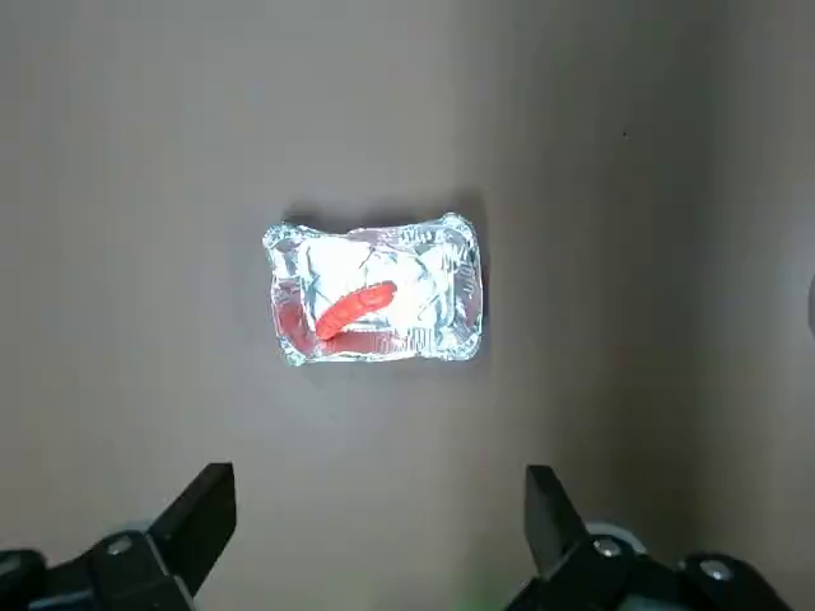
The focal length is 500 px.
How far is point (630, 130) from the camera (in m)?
0.528
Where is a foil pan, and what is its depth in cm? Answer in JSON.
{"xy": [428, 289], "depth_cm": 55.8}
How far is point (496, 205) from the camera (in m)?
0.547
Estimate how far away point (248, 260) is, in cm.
56.4
